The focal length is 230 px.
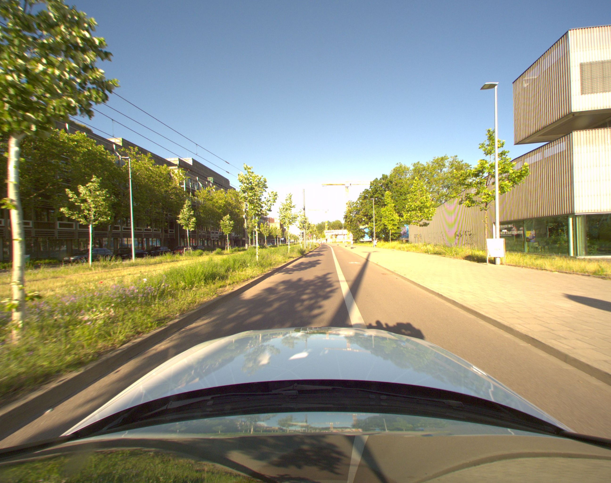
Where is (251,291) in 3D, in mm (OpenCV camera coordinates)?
(-1799, 1559, 7005)

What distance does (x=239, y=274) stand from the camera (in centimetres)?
916

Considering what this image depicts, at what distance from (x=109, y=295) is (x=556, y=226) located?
319 ft

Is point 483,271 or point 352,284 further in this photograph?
point 483,271

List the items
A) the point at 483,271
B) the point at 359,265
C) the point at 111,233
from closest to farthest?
1. the point at 483,271
2. the point at 359,265
3. the point at 111,233

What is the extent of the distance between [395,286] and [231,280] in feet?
18.6

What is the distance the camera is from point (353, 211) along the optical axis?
70.7 metres

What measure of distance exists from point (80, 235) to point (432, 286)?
49372mm

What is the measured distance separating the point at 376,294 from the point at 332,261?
1027 cm

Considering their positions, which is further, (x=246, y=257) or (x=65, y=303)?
(x=246, y=257)

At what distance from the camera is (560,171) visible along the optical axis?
47.4 ft

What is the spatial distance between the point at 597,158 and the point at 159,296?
901 inches

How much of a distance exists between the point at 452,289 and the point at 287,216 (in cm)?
1754

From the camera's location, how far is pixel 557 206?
14.8 meters

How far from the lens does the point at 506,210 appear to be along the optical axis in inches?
766

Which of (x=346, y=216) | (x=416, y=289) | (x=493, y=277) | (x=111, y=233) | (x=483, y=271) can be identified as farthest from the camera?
(x=346, y=216)

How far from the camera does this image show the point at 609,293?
523cm

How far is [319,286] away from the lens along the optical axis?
7693 millimetres

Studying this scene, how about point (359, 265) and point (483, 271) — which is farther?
point (359, 265)

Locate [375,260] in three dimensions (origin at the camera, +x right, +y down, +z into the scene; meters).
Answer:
(4.79, 1.43, 16.57)

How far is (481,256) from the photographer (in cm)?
1241

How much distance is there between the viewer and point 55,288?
297 inches

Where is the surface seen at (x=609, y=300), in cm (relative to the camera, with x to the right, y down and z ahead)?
(625, 124, 477)
